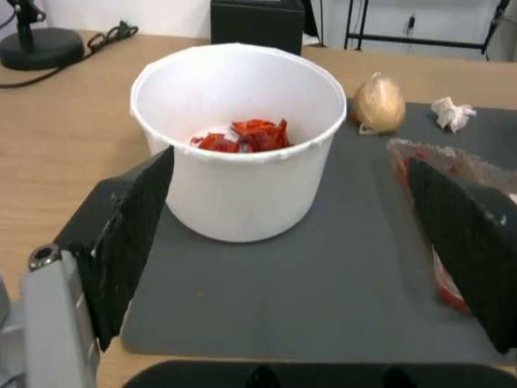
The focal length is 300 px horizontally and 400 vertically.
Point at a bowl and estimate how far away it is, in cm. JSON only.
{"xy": [241, 189], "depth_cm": 25.3}
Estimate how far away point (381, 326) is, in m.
0.246
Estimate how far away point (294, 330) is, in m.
0.240
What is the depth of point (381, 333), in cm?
24.2
